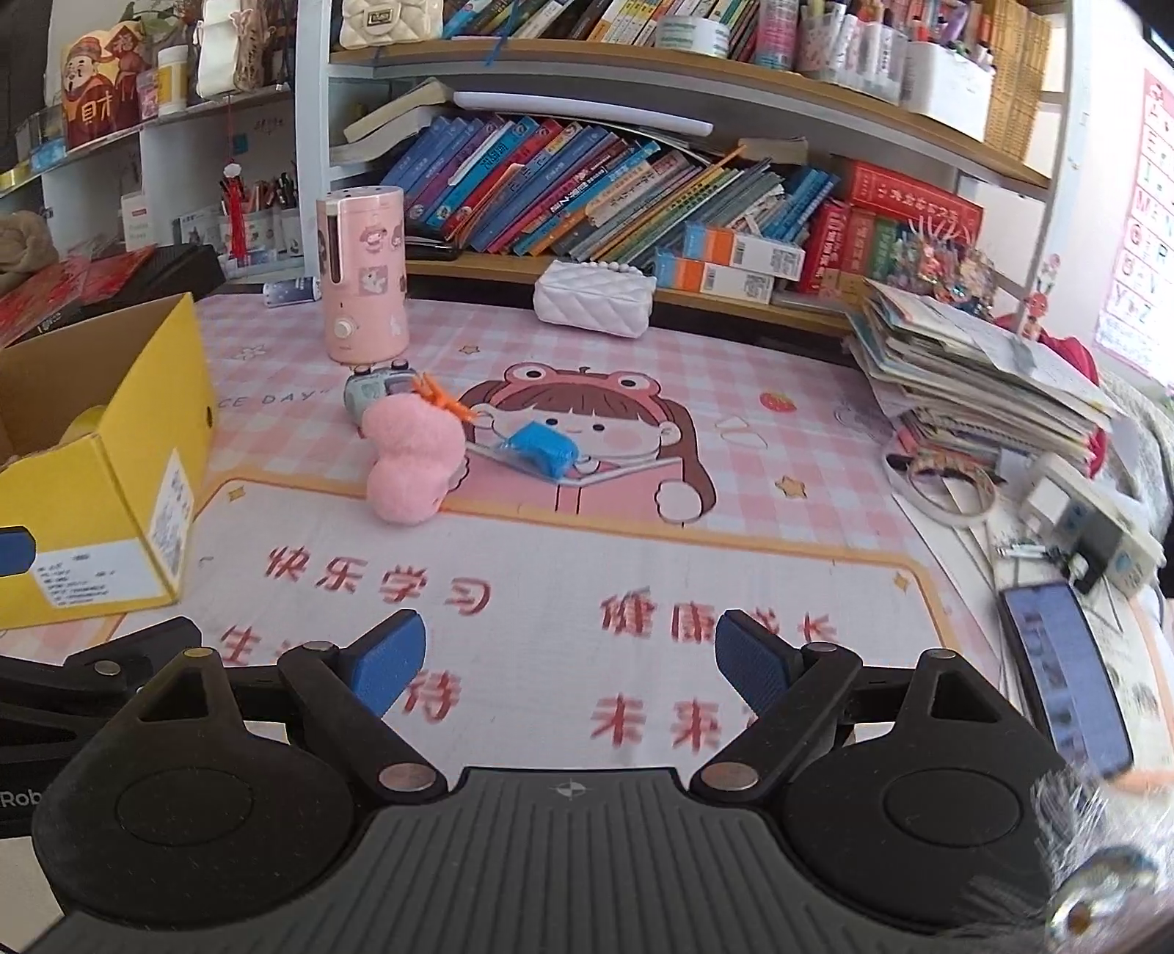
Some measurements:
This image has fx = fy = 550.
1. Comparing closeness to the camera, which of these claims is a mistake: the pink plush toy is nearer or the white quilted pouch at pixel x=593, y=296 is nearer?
The white quilted pouch is nearer
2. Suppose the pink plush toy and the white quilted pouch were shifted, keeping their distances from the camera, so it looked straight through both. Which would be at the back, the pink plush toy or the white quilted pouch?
The white quilted pouch
